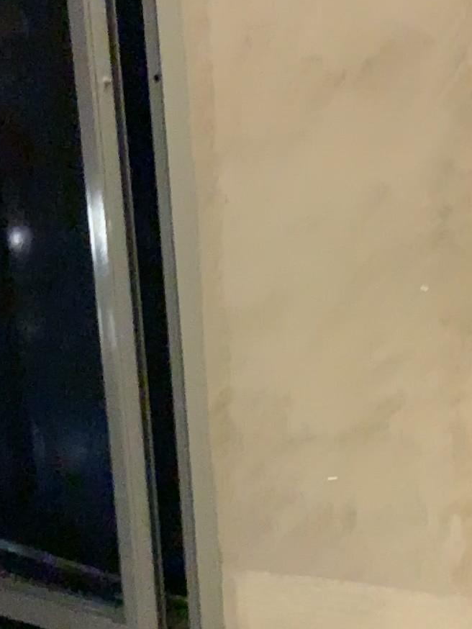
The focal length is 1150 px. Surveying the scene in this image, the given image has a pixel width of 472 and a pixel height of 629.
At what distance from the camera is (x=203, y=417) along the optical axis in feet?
8.08

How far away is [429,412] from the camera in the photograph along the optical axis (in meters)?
2.28

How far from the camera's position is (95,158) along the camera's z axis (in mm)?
2300

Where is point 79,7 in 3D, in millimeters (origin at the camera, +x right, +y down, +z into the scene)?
(-298, -586, 2233)

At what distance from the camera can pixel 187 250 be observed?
236 centimetres

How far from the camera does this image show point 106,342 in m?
2.43

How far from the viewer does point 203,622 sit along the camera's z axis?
2.61 m

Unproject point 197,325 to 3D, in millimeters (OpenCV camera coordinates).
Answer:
(-79, 24, 2405)

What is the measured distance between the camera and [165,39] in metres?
2.27

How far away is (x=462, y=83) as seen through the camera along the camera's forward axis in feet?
6.83

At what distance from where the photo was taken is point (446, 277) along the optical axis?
220 cm

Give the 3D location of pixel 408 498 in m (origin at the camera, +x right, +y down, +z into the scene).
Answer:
(0.36, 0.38, 2.35)
